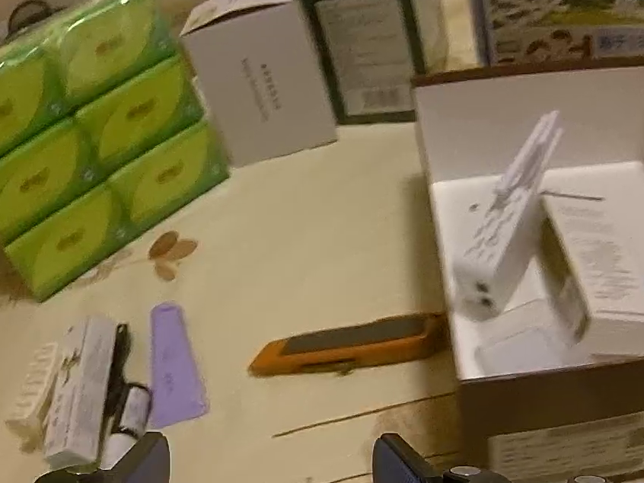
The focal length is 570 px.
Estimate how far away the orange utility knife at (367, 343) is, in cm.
41.8
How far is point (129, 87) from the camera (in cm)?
54.2
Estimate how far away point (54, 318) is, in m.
0.57
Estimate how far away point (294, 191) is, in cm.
60.0
